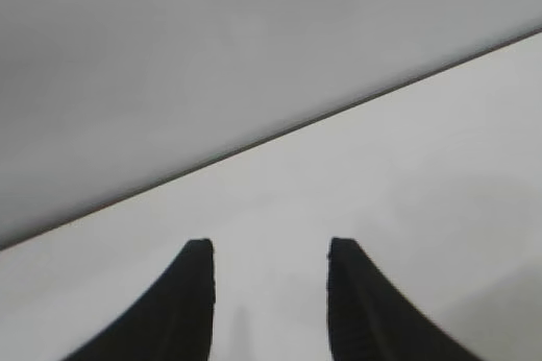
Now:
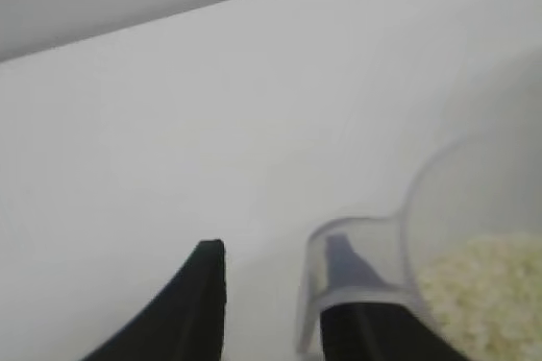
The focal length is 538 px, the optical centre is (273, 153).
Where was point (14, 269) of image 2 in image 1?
out of view
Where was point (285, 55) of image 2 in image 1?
[240, 282]
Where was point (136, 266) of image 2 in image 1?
out of view
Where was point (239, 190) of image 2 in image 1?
out of view
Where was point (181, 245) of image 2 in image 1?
out of view
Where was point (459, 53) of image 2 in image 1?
hidden
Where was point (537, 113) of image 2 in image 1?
out of view
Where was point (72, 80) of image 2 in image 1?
[27, 310]
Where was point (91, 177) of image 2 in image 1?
out of view
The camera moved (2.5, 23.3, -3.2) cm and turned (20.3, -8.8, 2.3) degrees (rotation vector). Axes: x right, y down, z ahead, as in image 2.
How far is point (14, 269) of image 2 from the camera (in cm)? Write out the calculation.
Match in image 1: out of view, so can't triangulate
Estimated depth ≈ 21.2 cm
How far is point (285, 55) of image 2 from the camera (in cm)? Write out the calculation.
Match in image 1: (240, 282)
Lens distortion: small
Corrected for the turn = (240, 282) rotated by (-20.3, 8.8, -2.3) degrees = (336, 514)
Parallax in y = 514 - 55 = 459 px
Pixels from centre = 514 - 153 = 361 px
Depth = (focal length × move down - pixels from centre × move ahead) / parallax = (538 × 23.3 - 361 × (-3.2)) / 459 = (12535.4 - (-1155.2)) / 459 = 13690.6 / 459 = 29.8 cm
